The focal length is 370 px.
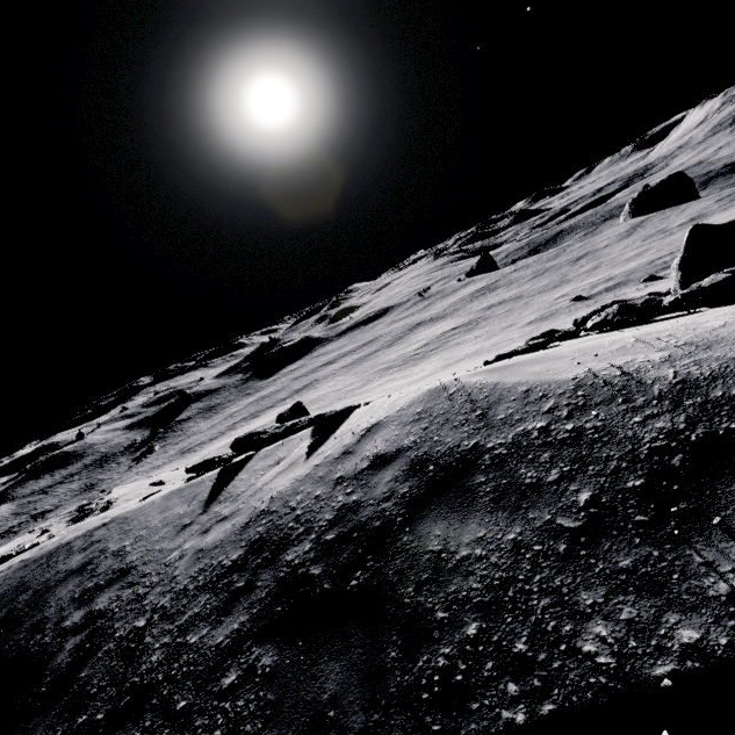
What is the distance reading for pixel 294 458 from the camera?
25.6 feet

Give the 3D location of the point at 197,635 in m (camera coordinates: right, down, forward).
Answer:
(-1.91, 3.03, 4.19)

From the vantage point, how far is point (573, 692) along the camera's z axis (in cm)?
206

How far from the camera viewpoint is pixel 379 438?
5.60 meters

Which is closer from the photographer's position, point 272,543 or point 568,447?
point 568,447

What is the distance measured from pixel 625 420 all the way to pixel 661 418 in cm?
26

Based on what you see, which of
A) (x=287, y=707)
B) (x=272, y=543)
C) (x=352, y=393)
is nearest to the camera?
(x=287, y=707)

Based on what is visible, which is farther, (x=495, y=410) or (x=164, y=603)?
(x=164, y=603)

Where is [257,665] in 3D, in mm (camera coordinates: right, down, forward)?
(-1004, 2721, 3377)

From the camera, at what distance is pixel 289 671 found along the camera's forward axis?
315 centimetres

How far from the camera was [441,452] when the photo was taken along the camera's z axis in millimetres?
4475

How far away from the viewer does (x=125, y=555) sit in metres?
7.93

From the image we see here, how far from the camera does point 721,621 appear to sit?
6.47 feet

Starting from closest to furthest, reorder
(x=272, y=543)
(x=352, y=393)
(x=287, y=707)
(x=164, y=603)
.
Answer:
(x=287, y=707), (x=272, y=543), (x=164, y=603), (x=352, y=393)

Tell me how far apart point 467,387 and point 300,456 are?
151 inches

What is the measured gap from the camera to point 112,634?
212 inches

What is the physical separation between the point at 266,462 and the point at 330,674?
6225mm

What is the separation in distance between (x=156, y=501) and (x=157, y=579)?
4.77 meters

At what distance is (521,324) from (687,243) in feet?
94.1

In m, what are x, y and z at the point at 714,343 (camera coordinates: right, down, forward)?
(3.59, -0.25, 3.85)

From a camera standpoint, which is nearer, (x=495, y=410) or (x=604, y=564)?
(x=604, y=564)

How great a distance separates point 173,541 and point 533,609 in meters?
7.27

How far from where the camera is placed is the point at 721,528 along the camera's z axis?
231 cm
